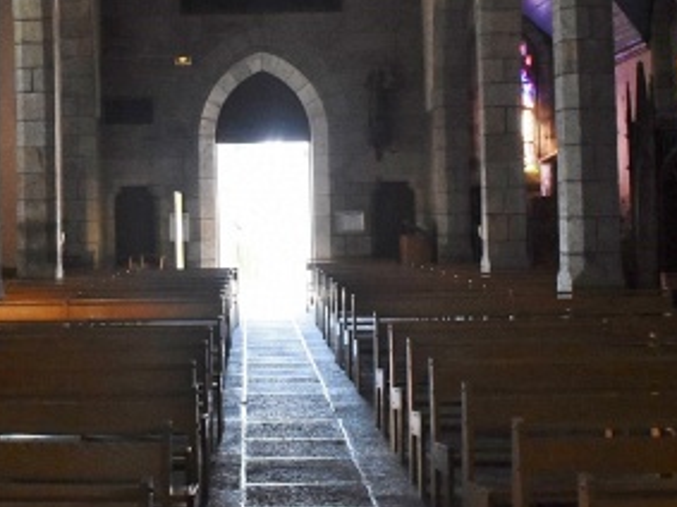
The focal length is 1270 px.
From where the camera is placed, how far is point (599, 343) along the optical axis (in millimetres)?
6428

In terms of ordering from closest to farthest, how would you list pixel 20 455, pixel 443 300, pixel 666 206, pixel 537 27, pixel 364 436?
pixel 20 455 → pixel 364 436 → pixel 443 300 → pixel 666 206 → pixel 537 27

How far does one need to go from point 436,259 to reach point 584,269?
723 centimetres

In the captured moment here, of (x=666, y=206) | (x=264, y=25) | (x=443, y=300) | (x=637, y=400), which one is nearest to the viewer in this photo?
(x=637, y=400)

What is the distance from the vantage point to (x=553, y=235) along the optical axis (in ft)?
68.3

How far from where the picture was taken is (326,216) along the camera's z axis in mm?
19244

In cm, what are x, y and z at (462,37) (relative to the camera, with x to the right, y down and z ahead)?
(173, -303, 1791)

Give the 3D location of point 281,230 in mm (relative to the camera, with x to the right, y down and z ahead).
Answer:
(-1021, -404, 22676)

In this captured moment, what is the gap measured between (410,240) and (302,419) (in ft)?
33.6

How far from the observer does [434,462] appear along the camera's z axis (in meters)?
5.23

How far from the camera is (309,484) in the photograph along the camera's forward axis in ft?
19.4

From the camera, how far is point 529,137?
79.2ft

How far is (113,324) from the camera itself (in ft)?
26.4

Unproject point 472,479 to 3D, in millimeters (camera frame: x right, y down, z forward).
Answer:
(444, 757, 4427)

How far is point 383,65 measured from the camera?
19181mm

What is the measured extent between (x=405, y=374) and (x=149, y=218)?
13.1 m

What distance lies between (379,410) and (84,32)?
11.6 metres

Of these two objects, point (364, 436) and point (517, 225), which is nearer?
point (364, 436)

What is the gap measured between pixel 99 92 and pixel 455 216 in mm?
5474

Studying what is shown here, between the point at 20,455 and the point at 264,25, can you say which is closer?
the point at 20,455

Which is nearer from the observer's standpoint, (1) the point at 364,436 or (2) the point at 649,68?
(1) the point at 364,436

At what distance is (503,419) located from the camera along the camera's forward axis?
4.51 metres

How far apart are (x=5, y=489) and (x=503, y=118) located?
12030 millimetres
